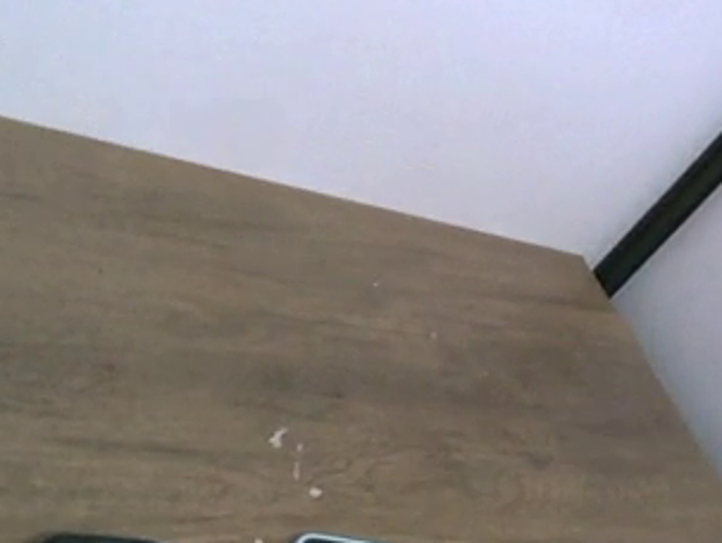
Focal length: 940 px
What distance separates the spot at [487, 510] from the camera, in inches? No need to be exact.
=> 27 in.
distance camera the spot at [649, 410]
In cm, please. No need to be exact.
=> Its depth is about 91 cm.
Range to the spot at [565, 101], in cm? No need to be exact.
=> 90 cm, roughly.
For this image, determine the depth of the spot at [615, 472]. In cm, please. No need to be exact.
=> I'd say 80 cm.
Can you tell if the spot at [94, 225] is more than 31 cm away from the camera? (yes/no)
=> yes
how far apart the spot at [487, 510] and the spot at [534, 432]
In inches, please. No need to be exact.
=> Roughly 5 in.
